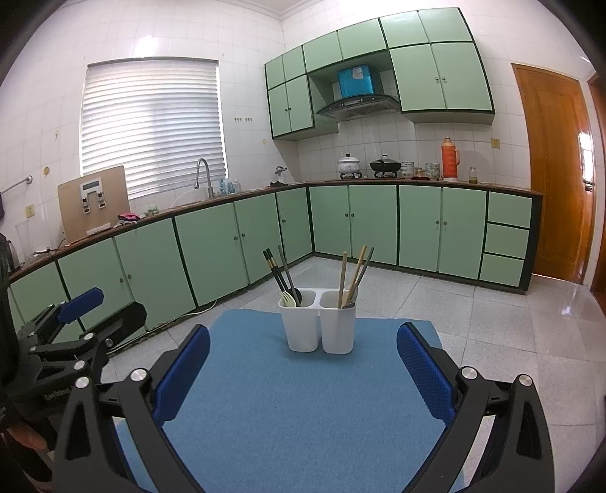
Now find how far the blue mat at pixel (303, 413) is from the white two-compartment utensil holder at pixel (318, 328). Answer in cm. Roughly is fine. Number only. 18
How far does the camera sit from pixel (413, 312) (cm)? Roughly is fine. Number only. 136
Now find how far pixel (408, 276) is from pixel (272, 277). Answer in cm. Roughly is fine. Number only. 120
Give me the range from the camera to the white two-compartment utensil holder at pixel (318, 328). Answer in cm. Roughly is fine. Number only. 47
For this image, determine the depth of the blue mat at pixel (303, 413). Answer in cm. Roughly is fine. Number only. 33
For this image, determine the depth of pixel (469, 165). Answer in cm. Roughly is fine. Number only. 162
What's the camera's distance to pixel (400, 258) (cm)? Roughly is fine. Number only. 188
